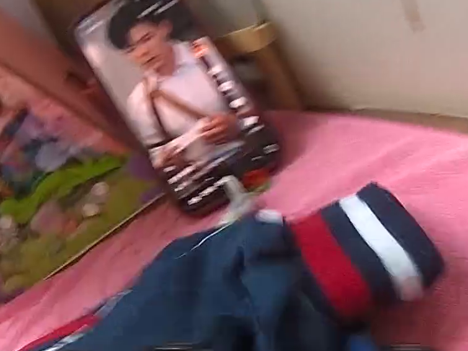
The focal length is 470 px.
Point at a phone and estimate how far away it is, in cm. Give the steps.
Position in the image: (200, 126)
Opposite edges: (130, 128), (227, 63)
Size in pixels = √((227 − 130)² + (128 − 63)²) = 117 px
Real size ≈ 7.0 cm
Distance = focal length × real size / size in pixels = 470 × 7.0 / 117 = 28.1 cm
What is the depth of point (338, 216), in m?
0.141
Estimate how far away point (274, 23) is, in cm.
27.8
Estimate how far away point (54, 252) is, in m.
0.293
